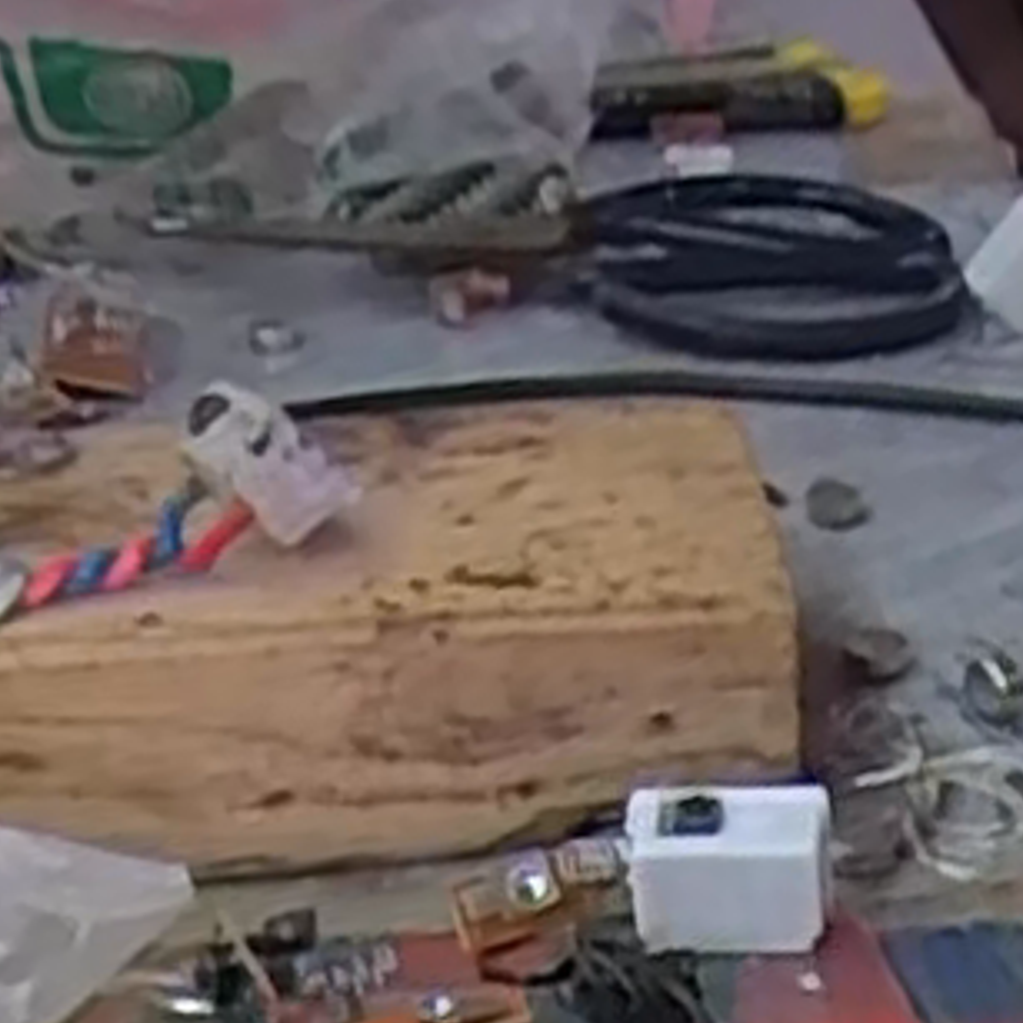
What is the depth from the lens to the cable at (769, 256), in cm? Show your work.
Edge pixels: (568, 259), (965, 281)
Physical size parallel to the image plane ~ 10.2 cm
Size in pixels = sqrt((965 - 568)**2 + (281 - 259)**2) = 398 px
Focal length ~ 2180 px
Distance = focal length * physical size / size in pixels = 2180 * 10.2 / 398 = 55.9 cm
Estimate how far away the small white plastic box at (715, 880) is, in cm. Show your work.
Edge pixels: (627, 869), (831, 869)
Physical size parallel to the image plane ~ 2.7 cm
Size in pixels = 831 - 627 = 204 px
Distance = focal length * physical size / size in pixels = 2180 * 2.7 / 204 = 28.9 cm
